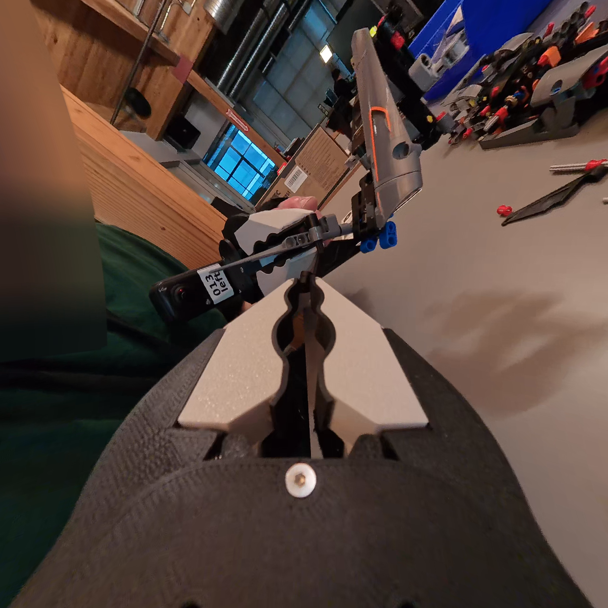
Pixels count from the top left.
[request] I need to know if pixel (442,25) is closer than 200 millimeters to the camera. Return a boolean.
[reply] False
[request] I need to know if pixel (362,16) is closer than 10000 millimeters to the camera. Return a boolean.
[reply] True
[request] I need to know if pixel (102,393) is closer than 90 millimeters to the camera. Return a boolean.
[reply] False
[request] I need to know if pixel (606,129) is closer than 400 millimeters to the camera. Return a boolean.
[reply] True
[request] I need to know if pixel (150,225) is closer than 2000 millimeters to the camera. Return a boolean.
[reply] True
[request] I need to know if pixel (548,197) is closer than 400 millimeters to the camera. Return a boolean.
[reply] True
